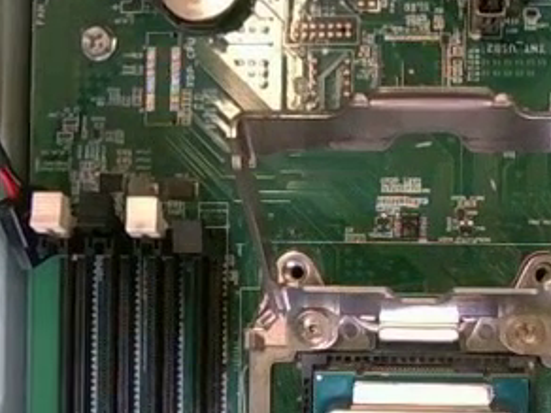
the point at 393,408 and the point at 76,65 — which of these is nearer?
the point at 393,408

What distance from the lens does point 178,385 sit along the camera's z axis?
172 mm

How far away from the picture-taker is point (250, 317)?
17.1cm

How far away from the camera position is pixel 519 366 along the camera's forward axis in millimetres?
157

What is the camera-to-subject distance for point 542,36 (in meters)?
0.17

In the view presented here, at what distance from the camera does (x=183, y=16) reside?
0.575 ft

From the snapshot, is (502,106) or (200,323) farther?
(200,323)

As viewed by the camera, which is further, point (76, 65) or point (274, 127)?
point (76, 65)

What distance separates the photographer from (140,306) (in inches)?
6.84

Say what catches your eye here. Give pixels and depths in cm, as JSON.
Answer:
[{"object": "green motherboard", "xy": [382, 38], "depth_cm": 17.2}]

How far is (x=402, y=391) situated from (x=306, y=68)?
76 mm

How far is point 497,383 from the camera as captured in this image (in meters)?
0.15

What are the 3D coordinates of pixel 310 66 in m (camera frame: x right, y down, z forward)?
(0.008, -0.032, 0.174)

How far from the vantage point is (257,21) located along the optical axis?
0.581 ft

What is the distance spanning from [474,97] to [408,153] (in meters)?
0.07

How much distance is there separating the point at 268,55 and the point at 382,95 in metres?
0.07

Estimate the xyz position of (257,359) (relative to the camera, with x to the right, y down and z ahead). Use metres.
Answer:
(-0.004, 0.035, 0.169)

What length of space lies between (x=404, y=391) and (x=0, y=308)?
9.2 centimetres
